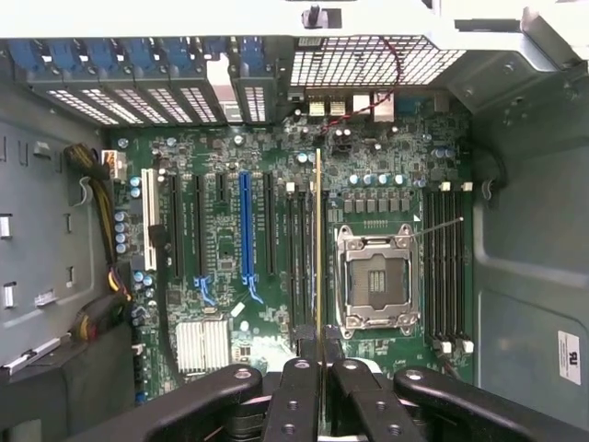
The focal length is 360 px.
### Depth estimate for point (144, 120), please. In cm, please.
Depth: 29.4 cm.

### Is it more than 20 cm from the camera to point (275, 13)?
no

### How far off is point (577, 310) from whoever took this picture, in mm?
I'd say 223 mm.

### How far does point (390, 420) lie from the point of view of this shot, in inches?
Around 3.0 in.

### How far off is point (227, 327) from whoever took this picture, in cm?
32.1 cm, roughly.

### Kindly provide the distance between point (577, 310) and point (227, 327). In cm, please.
They're about 25.7 cm apart.

